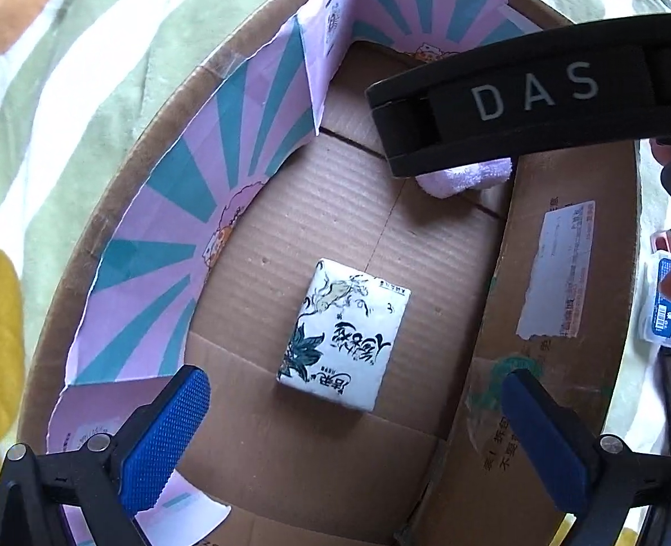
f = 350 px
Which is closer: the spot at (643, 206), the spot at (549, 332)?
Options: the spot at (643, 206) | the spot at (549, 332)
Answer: the spot at (549, 332)
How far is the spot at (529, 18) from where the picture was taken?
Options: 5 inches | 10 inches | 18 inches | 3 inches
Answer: 5 inches
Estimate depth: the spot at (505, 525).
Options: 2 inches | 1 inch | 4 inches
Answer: 4 inches
